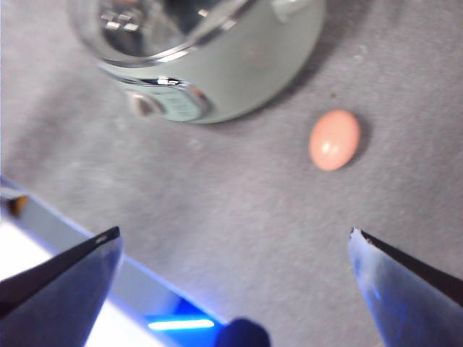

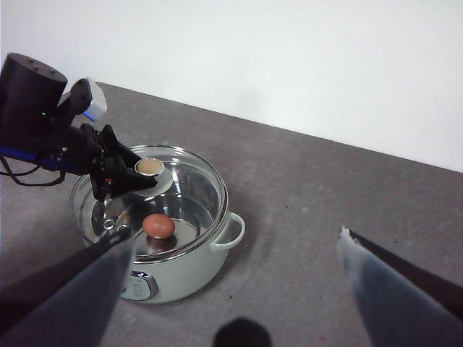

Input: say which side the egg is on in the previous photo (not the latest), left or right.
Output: Right.
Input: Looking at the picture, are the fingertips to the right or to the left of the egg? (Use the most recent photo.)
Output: Right.
